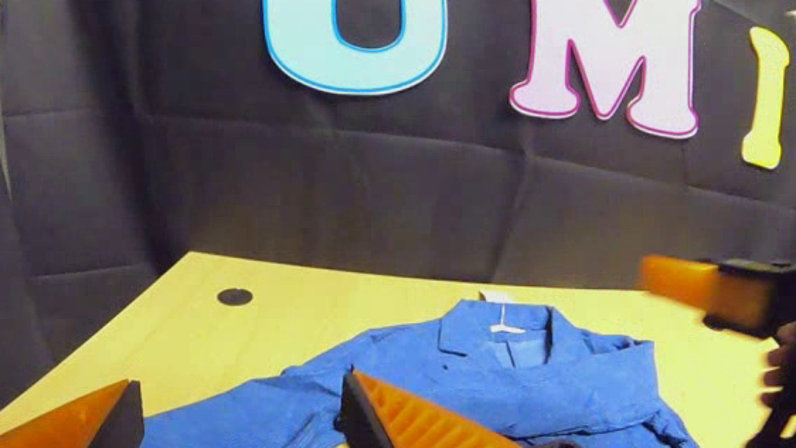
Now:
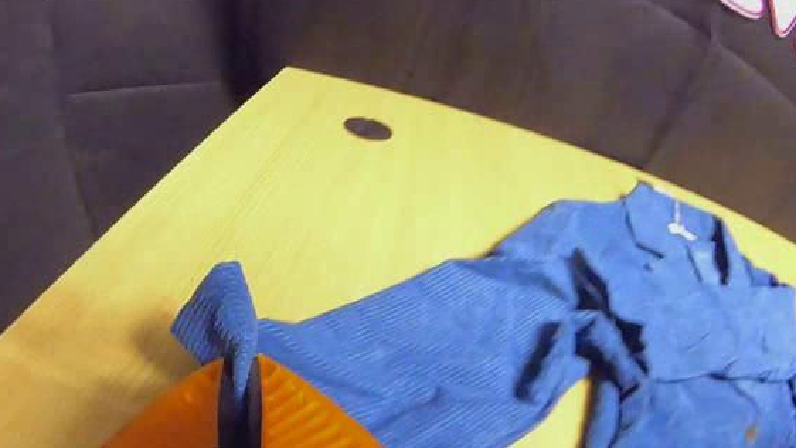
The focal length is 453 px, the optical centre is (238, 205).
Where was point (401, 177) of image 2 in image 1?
[247, 331]
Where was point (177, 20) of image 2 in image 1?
[108, 220]
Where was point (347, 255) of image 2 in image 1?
[196, 378]
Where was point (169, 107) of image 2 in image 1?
[109, 283]
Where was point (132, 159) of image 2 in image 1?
[86, 323]
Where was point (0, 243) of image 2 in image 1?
out of view
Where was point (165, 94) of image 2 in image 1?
[105, 274]
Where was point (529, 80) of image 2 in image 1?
[367, 236]
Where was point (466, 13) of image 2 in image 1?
[306, 196]
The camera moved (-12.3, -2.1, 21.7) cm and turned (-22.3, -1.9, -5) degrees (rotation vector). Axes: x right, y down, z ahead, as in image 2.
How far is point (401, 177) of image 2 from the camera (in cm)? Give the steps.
In image 1: (247, 331)
Lens distortion: too large to triangulate
Depth by eye ≈ 41.4 cm
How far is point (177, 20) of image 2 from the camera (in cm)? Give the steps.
In image 1: (108, 220)
Lens distortion: too large to triangulate
Depth by eye ≈ 56.3 cm
